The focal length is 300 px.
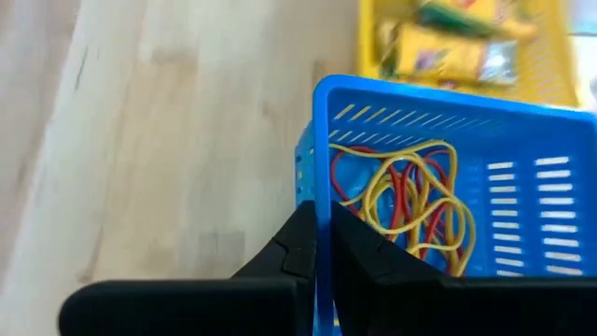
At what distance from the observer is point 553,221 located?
15.9 centimetres

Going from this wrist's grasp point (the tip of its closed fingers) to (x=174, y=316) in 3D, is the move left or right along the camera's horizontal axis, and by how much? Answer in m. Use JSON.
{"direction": "left", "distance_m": 0.025}

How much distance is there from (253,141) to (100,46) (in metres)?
0.135

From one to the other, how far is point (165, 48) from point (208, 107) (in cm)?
6.0

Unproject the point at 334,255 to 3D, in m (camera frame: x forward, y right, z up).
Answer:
(0.090, 0.011, -0.026)

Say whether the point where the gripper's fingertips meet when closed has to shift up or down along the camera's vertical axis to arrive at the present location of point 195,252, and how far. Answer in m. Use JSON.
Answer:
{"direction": "down", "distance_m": 0.035}

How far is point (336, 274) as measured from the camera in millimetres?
89

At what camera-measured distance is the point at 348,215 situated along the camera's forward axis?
0.305 feet

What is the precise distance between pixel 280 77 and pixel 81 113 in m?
0.142

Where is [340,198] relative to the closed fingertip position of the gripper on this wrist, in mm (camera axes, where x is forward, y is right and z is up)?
(67, 14, 1)

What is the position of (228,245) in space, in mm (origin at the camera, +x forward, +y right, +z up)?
(197, -45, -50)

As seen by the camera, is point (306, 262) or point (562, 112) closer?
point (306, 262)

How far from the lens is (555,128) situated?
0.477 feet

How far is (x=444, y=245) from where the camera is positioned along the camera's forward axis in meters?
0.188

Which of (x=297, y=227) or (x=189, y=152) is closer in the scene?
(x=297, y=227)

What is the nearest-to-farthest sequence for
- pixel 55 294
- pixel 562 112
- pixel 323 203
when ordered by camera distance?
pixel 323 203 < pixel 562 112 < pixel 55 294

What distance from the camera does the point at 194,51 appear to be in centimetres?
23.3

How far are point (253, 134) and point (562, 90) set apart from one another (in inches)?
8.54

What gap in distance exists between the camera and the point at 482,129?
14.8 cm

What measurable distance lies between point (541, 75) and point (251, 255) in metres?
0.246

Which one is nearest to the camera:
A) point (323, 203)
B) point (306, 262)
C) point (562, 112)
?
point (306, 262)

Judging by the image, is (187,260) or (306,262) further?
(187,260)

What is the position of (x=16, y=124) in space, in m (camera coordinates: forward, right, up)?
(0.200, -0.187, 0.029)

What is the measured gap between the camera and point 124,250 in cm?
18.8

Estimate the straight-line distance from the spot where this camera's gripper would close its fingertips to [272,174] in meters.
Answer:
0.110

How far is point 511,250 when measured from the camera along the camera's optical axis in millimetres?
179

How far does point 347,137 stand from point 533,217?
4.49 inches
